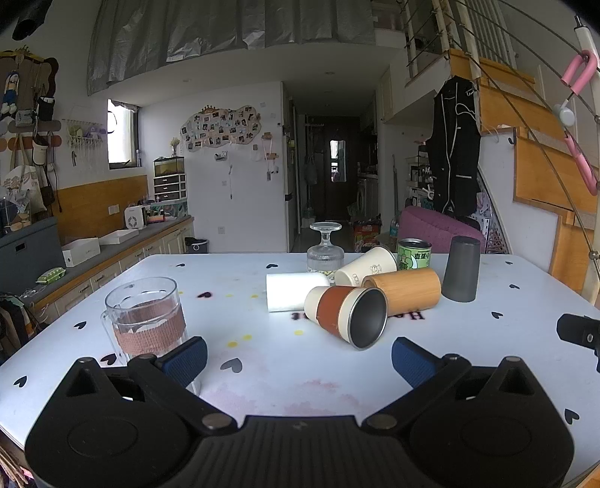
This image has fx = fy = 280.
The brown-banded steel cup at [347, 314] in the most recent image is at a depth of 33.6cm.
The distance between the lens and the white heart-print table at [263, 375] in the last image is 32.2cm.
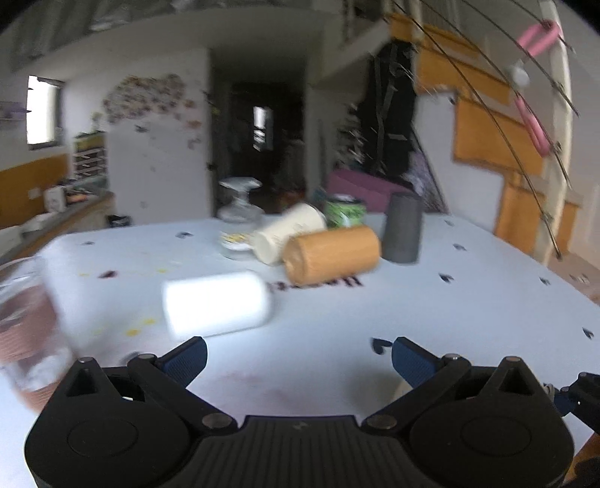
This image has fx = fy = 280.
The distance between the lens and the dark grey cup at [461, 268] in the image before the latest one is 45.7cm.
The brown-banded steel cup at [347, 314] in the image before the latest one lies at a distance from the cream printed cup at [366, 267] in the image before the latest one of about 18.0cm.
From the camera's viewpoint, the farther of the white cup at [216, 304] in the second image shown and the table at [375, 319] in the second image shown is the table.
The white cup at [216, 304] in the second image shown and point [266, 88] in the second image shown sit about 480.9cm from each other.
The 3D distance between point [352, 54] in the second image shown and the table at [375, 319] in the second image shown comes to 172.6cm.
